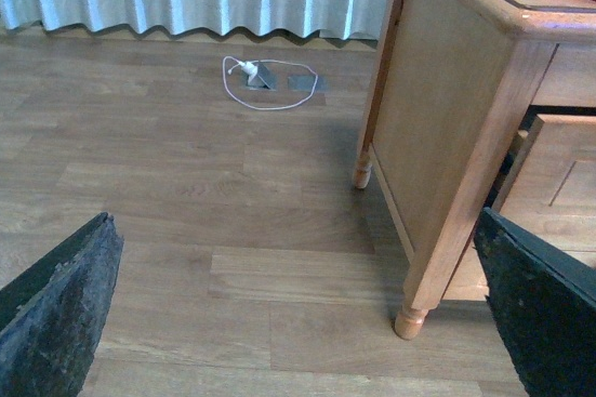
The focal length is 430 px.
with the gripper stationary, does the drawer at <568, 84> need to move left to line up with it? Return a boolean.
true
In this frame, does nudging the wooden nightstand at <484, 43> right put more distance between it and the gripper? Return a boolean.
true
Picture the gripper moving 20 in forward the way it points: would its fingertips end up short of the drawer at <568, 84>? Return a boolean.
false
